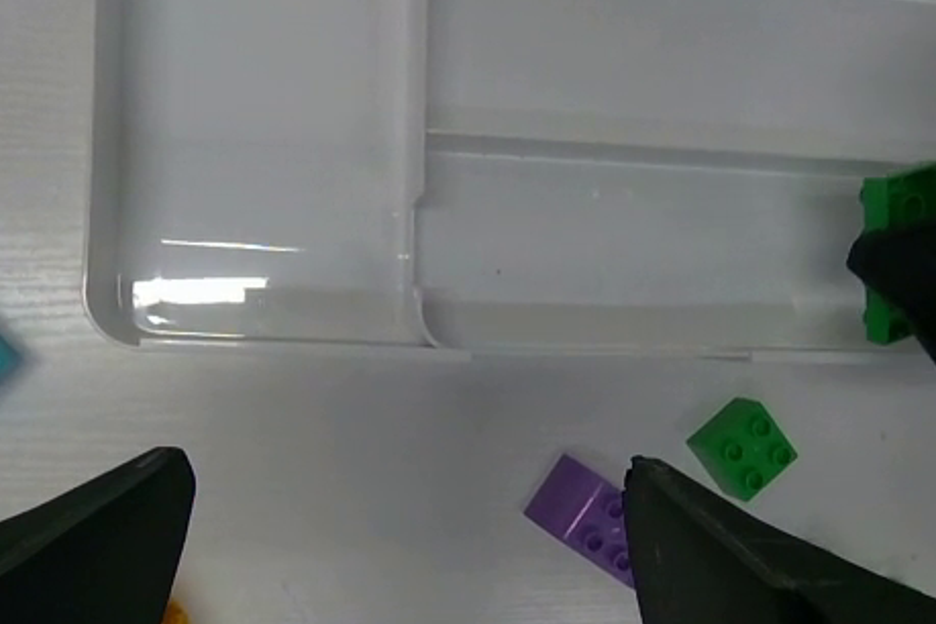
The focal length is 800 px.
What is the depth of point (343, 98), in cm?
31.1
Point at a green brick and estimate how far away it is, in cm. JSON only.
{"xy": [743, 449], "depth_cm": 33.8}
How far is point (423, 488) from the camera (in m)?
0.333
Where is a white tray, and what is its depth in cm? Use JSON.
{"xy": [488, 117], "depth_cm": 32.0}
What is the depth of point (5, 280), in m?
0.297
